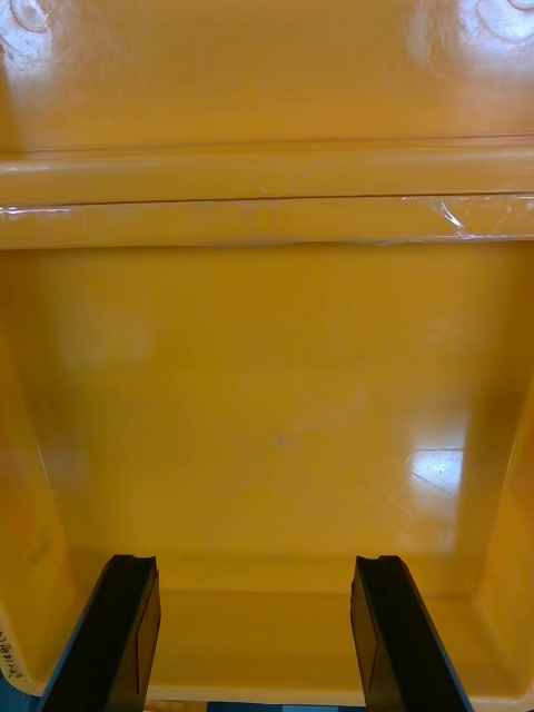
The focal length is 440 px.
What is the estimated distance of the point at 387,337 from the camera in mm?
241

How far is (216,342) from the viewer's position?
0.246m

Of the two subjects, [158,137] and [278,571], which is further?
[278,571]

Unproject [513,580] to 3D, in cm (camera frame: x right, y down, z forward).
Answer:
(16.1, 14.2, 27.4)

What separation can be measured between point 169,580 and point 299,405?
17.8cm

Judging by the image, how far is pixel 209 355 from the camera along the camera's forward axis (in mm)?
250

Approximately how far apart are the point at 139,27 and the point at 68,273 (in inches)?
4.70

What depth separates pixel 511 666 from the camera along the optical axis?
27.8 cm

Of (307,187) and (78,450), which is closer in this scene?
(307,187)

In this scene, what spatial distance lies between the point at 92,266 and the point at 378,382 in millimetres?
170

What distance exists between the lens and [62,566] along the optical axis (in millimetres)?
315

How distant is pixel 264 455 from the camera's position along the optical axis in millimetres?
277

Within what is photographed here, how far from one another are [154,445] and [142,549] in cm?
9.3

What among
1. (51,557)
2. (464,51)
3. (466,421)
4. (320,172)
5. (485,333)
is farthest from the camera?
(51,557)

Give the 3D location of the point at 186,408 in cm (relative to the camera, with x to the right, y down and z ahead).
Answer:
(-4.3, 3.2, 26.5)

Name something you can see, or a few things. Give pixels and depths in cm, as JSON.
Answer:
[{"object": "bare yellow bin", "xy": [277, 389], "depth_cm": 25.7}]

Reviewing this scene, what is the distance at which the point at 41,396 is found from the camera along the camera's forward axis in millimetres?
266

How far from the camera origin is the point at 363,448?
0.891 ft
